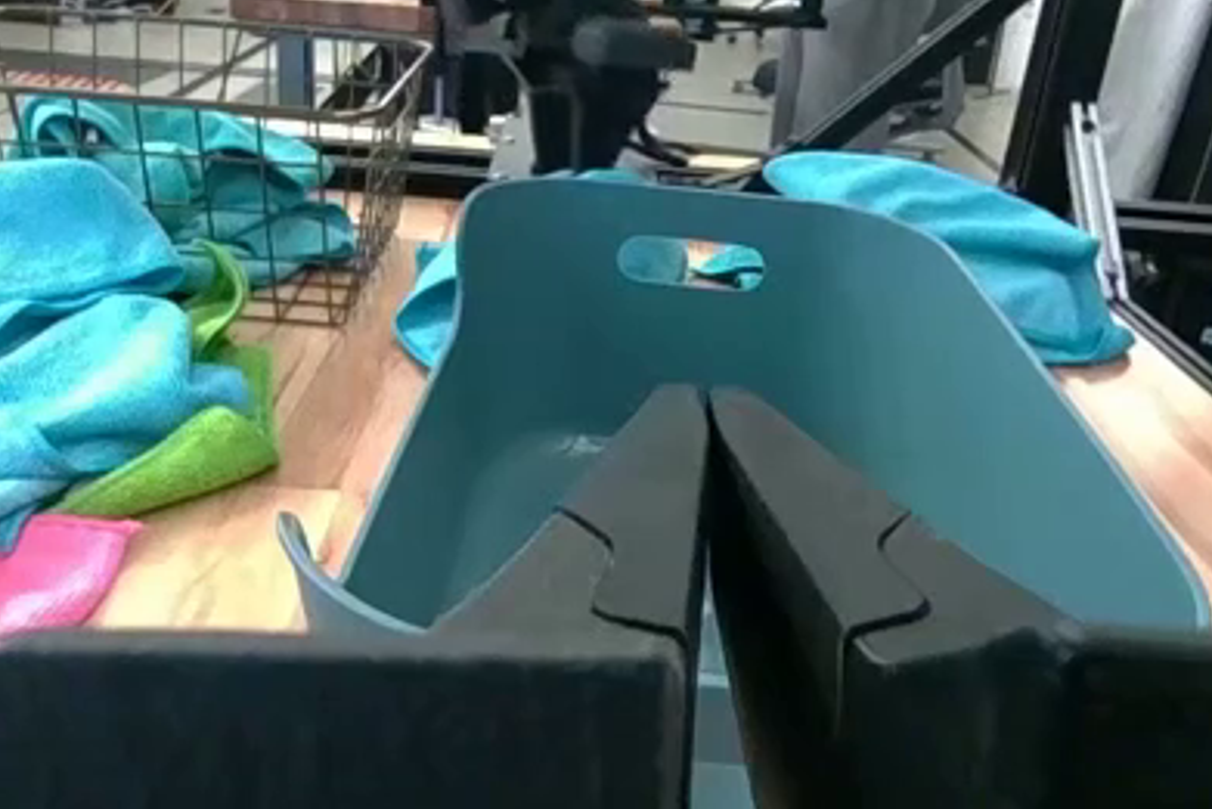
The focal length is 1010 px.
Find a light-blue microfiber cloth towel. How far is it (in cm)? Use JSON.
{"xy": [224, 178], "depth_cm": 53.8}
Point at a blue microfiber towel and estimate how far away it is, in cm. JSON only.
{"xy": [423, 311], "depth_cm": 55.9}
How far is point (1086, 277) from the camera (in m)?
0.607
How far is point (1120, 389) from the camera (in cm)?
56.0
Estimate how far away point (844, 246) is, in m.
0.414
